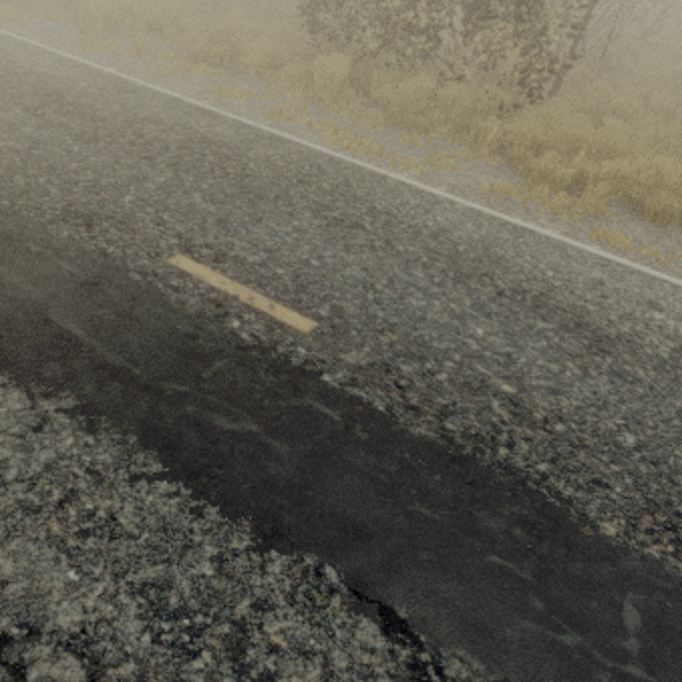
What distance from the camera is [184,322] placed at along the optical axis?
493 cm

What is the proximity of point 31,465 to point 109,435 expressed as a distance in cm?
48

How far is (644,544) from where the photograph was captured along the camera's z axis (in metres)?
3.98

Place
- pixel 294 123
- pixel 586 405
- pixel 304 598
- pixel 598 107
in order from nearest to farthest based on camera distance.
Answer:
pixel 304 598 < pixel 586 405 < pixel 294 123 < pixel 598 107

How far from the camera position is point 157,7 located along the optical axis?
1363cm

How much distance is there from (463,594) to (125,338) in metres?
2.88

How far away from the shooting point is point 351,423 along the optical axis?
4362 mm

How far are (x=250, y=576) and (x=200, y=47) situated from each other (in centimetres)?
1046

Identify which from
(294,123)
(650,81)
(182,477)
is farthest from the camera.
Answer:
(650,81)

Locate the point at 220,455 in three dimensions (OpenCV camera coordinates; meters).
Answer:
(-0.77, 0.71, 3.95)

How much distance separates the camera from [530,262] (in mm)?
6786

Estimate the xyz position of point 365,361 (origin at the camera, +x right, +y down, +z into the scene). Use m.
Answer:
(0.16, 0.15, 4.91)

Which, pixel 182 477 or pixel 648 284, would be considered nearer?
pixel 182 477

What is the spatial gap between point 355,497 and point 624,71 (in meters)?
14.9

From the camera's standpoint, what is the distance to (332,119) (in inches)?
397

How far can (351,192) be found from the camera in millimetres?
7493

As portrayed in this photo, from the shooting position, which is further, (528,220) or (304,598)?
(528,220)

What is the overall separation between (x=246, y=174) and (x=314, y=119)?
3056mm

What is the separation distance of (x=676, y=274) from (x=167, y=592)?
6.63 m

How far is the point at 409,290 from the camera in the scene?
19.2 feet

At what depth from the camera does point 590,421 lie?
4.81m

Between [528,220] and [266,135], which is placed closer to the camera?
[528,220]

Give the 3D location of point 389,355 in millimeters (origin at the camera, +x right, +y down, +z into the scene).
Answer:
(351, 107, 5023)
